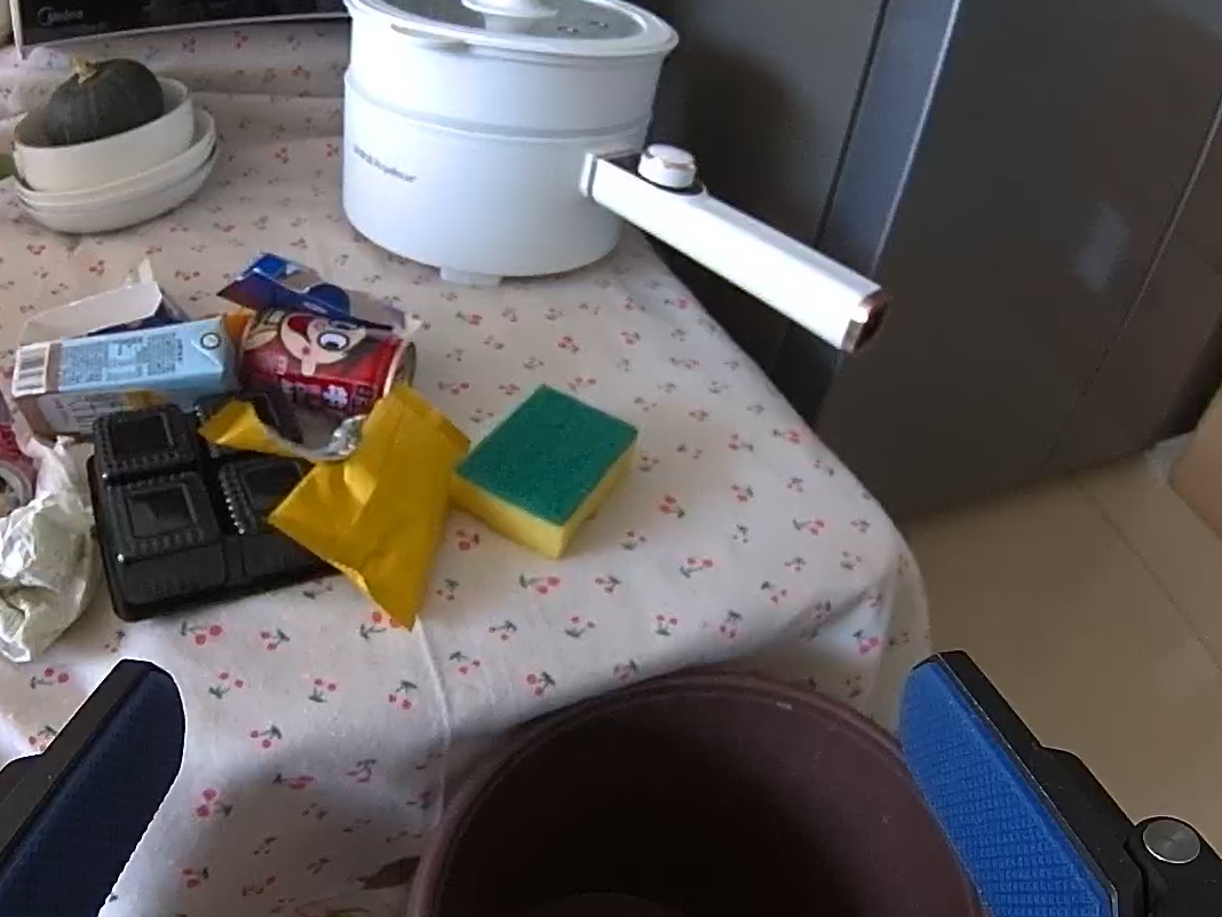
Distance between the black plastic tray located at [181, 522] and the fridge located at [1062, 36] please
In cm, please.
66.6 centimeters
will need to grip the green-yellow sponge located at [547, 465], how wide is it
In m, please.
0.067 meters
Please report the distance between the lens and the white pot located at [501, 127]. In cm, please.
49.5 centimeters
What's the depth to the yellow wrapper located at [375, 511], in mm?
345 millimeters
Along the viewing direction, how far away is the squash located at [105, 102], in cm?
53.9 centimeters
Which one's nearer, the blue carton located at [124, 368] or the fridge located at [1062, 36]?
the blue carton
